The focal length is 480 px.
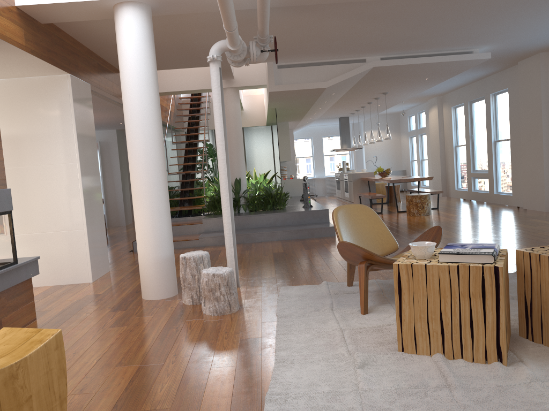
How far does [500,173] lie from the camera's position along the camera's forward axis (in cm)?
1006

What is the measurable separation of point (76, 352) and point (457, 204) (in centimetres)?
925

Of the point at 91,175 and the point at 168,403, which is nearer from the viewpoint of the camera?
the point at 168,403

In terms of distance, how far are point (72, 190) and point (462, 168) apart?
973 cm

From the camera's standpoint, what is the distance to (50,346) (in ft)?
6.95

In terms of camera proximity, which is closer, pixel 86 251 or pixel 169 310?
pixel 169 310

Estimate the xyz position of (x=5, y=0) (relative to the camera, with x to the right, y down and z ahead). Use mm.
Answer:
(-2174, -1662, 3844)

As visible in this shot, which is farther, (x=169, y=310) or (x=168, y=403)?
(x=169, y=310)

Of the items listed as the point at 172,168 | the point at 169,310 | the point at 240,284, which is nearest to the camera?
the point at 169,310

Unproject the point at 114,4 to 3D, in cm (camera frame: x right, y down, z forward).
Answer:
(-139, -175, 414)

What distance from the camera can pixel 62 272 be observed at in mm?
5237

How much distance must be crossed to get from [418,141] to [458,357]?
43.2ft

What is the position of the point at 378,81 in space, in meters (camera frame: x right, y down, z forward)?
(1.88, -2.24, 8.57)

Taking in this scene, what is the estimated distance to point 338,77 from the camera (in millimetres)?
7210

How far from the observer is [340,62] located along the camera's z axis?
24.2 ft

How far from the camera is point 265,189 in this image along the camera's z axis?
8.57m

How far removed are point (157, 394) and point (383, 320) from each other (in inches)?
62.2

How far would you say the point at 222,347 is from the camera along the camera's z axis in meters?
2.99

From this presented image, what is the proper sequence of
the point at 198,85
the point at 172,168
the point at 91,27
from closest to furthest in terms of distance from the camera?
the point at 91,27
the point at 198,85
the point at 172,168

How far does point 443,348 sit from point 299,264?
2858 mm

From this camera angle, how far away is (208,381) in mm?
2502

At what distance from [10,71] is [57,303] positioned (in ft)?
7.77

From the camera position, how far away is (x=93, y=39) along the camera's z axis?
5355 millimetres
